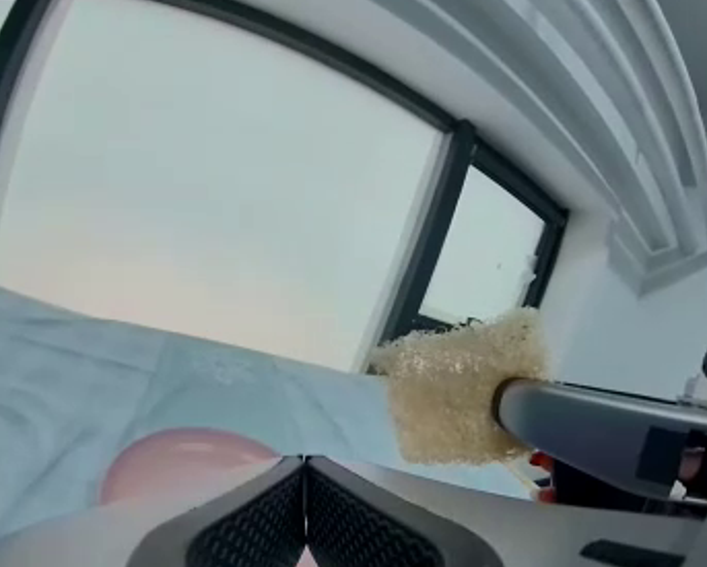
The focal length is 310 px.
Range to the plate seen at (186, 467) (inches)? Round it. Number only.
13
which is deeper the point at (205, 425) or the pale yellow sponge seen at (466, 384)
point at (205, 425)
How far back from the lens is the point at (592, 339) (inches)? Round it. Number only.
59
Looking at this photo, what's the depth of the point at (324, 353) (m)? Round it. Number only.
1.27
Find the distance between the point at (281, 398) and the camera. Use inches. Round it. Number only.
24
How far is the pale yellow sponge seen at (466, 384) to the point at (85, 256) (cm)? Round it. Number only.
118
